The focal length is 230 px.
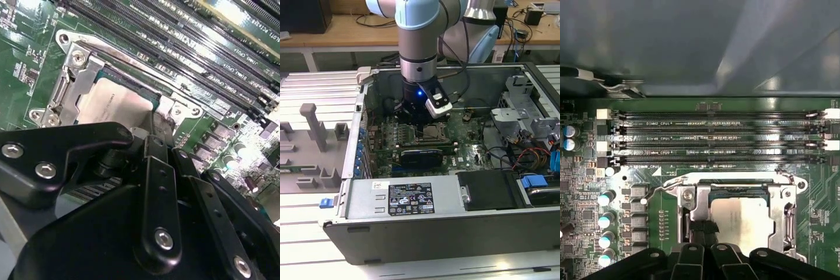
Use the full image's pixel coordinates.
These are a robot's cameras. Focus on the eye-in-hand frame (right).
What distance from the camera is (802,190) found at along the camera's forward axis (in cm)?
17.0

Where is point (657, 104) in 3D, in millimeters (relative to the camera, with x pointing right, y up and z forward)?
(-30, 25, 163)

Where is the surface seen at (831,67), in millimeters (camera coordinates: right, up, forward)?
(61, 33, 110)

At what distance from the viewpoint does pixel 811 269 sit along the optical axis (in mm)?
90

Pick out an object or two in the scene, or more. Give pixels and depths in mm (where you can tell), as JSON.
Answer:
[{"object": "socket", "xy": [699, 202], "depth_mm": 160}, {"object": "cpu", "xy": [742, 217], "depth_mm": 160}, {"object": "black cable", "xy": [562, 73]}]

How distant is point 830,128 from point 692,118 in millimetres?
92

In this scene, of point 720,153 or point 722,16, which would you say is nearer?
point 722,16

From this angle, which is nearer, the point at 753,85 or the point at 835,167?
the point at 753,85

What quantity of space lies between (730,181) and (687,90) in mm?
70

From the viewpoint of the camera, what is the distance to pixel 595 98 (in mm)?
161

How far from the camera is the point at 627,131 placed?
160 millimetres

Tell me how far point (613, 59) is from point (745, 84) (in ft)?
0.247

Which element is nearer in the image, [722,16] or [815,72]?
[722,16]

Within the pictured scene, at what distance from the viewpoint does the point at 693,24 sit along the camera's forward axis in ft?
0.245

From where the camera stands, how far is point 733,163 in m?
0.166

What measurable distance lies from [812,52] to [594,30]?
80 millimetres

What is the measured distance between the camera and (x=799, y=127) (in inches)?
6.59

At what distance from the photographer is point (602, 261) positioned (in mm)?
153
